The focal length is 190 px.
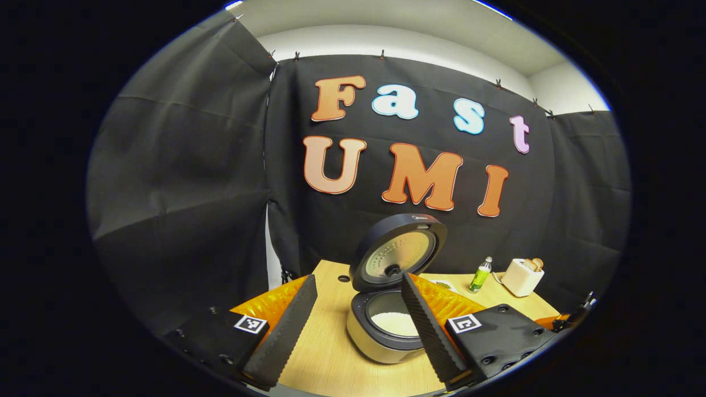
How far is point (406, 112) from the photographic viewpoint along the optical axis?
2.595ft

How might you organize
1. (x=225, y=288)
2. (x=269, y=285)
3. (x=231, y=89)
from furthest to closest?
1. (x=269, y=285)
2. (x=225, y=288)
3. (x=231, y=89)

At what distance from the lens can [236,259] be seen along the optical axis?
71.3cm

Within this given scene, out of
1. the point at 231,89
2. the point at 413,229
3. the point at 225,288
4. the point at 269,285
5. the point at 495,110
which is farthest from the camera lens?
the point at 269,285

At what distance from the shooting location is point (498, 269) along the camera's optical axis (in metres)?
0.787

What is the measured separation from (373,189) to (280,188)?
51.8 cm

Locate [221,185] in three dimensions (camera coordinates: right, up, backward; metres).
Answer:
(-0.547, 0.062, -0.616)

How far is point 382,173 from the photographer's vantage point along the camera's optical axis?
84.3 cm

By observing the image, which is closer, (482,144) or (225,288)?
(225,288)

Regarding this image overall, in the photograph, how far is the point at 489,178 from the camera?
753 mm

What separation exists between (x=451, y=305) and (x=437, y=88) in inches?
42.42

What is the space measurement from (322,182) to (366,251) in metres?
0.642

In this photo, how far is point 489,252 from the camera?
2.599ft

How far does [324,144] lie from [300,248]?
73.7 cm

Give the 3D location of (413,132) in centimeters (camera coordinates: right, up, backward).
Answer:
(29.3, 36.5, -79.6)

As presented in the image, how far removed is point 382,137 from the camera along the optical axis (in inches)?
32.42

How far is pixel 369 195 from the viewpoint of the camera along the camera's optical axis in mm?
872

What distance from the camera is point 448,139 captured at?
2.522ft

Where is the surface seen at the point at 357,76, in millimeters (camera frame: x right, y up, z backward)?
(19, 764, -797)

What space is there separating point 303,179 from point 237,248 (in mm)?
541

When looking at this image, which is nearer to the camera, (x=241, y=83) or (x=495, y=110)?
(x=241, y=83)

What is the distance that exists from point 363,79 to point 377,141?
43.9 cm

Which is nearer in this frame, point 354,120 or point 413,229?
point 413,229
